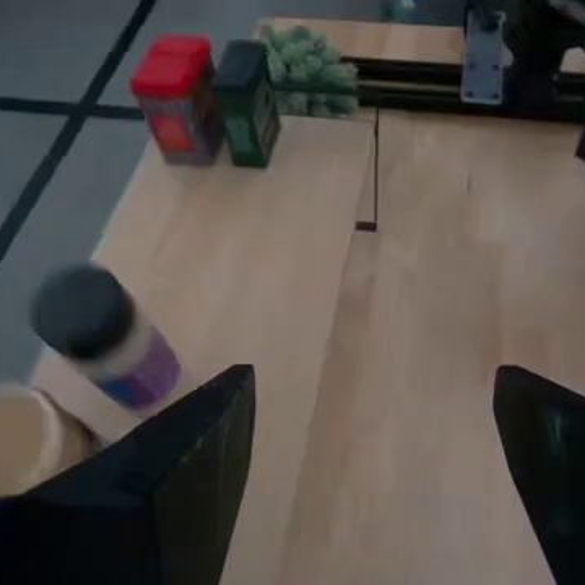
The overall length of the green-lidded jar at (246, 99) works out to ten centimetres.
The depth at the green-lidded jar at (246, 99) is thirty-eight centimetres.
A gripper closing on the green-lidded jar at (246, 99) needs an opening of about four centimetres.
